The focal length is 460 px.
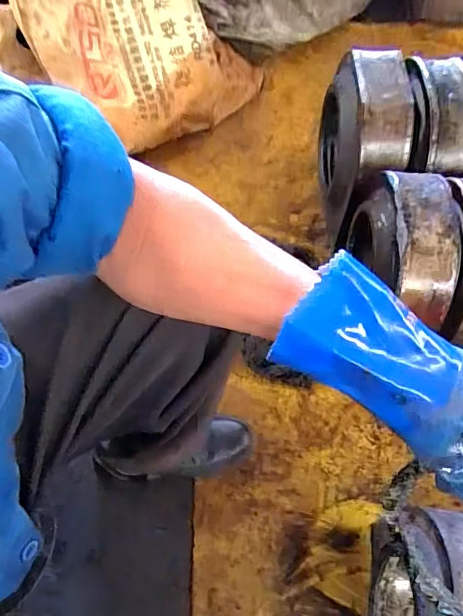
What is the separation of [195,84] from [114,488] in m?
0.81

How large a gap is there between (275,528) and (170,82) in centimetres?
88.4

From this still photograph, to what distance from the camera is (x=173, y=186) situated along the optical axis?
368 millimetres

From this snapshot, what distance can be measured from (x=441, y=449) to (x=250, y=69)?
104.0 cm

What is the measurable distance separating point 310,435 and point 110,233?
611 millimetres

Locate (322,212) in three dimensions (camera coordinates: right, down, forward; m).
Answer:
(0.206, -0.199, 1.070)

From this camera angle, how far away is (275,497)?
2.519 ft

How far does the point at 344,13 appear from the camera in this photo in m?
1.27

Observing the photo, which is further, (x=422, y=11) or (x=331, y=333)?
(x=422, y=11)

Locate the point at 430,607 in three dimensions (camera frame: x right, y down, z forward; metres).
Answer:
(0.223, 0.334, 0.451)

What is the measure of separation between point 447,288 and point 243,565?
0.55m

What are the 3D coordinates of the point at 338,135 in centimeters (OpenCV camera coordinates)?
(21.0, -32.0, 95.8)

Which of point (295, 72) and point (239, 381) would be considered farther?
point (295, 72)

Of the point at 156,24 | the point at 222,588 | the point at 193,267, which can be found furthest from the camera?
the point at 156,24

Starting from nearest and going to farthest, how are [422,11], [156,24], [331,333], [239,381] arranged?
1. [331,333]
2. [239,381]
3. [156,24]
4. [422,11]

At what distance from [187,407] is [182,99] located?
72.0 cm

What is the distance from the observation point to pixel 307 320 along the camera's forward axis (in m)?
0.31

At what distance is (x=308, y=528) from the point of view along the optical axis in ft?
2.42

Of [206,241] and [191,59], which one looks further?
[191,59]

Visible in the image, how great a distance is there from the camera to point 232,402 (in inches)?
33.78

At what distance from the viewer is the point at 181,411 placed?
1.649 ft

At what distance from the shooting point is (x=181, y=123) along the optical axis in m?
1.06

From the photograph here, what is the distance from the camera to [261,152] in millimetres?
1186
